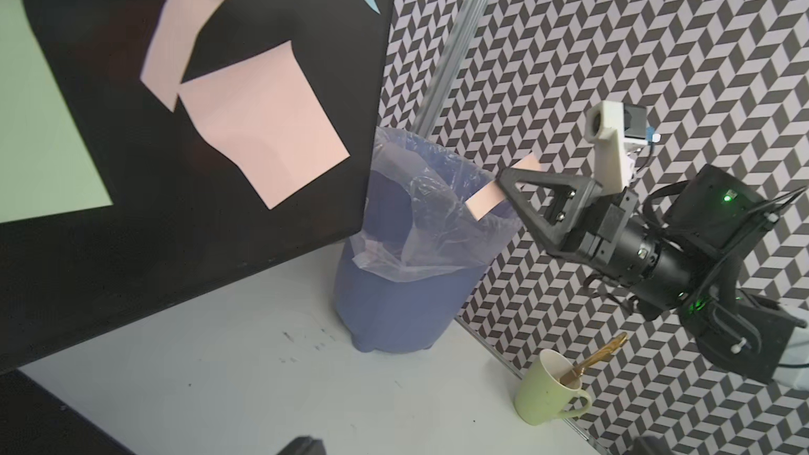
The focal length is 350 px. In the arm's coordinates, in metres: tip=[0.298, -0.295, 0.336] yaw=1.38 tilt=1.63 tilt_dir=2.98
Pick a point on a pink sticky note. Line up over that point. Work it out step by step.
Pink sticky note: at (255, 109)
Spot straight below the gripper: below the image
Error right in the image ≈ -0.140 m
Error up in the image ≈ 0.161 m
Image right, in the arm's axes = (cos(yaw), sin(yaw)) = (cos(1.38), sin(1.38)) = (0.190, 0.982)
Image up, in the arm's axes = (-sin(yaw), cos(yaw)) = (-0.982, 0.190)
Move = error right × image right + error up × image up = -0.140 × (0.190, 0.982) + 0.161 × (-0.982, 0.190) = (-0.185, -0.107) m
Target = tip + move = (0.298, -0.295) + (-0.185, -0.107) = (0.113, -0.402) m
Distance to move = √((-0.185)² + (-0.107)²) = 0.214 m
Lined up before the move (within 0.02 m)? 0.214 ≥ 0.02, so no
